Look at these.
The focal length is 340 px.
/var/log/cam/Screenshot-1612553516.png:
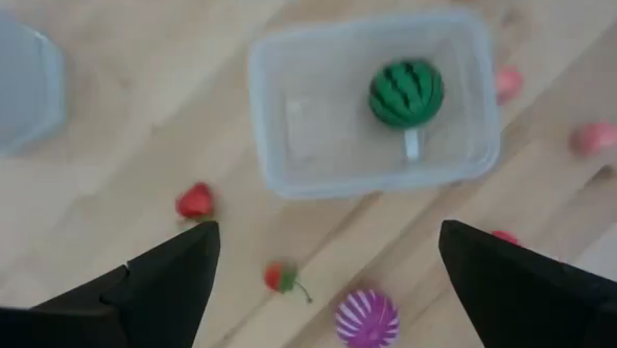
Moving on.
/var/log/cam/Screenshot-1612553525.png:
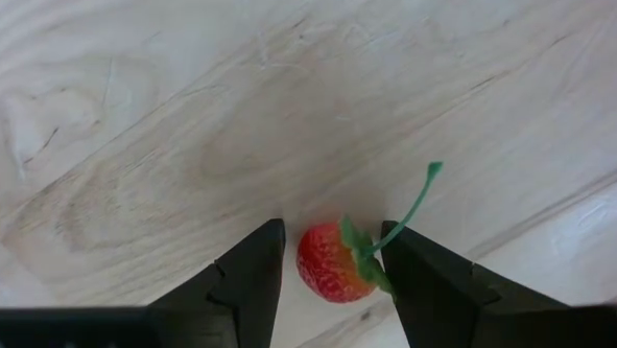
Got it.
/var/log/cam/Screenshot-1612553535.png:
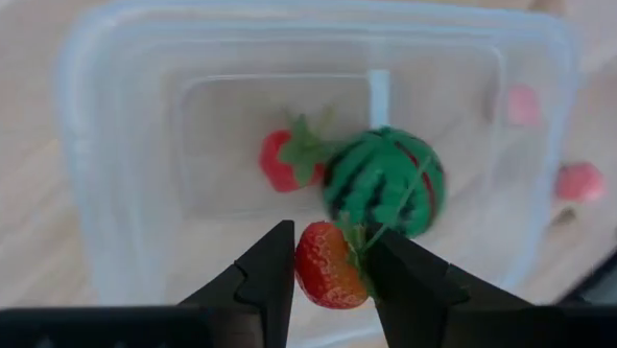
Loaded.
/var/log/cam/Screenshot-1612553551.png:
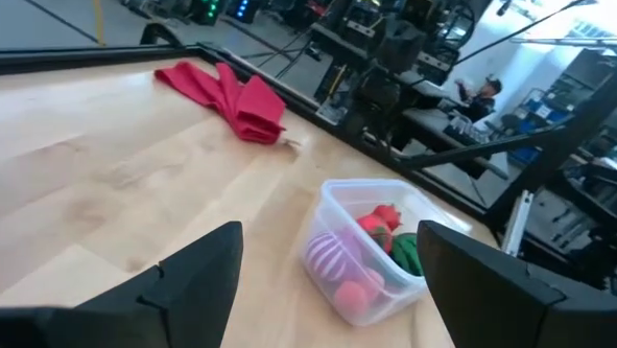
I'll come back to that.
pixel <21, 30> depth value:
69.4 in
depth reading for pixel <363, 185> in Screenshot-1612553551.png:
14.3 in
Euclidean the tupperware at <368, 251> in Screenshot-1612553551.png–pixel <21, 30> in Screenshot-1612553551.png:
91.3 in
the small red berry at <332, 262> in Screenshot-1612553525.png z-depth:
3.9 in
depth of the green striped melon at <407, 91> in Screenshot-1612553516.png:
10.7 in
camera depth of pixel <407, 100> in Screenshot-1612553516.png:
10.7 in
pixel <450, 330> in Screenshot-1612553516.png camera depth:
12.9 in
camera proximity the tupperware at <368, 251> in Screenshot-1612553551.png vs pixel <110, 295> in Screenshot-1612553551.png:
Pixel <110, 295> in Screenshot-1612553551.png
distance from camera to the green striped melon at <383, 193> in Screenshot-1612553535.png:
6.1 in
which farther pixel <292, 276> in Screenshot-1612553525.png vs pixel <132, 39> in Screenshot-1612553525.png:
Pixel <292, 276> in Screenshot-1612553525.png
